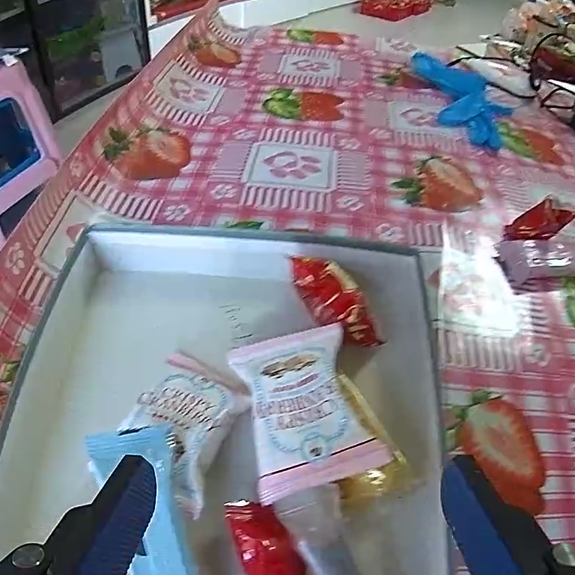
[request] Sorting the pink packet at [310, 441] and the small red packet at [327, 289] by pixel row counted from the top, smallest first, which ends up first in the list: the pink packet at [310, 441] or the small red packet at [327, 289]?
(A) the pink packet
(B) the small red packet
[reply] B
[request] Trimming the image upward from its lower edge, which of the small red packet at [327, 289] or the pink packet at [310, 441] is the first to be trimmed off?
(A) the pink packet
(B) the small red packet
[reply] A
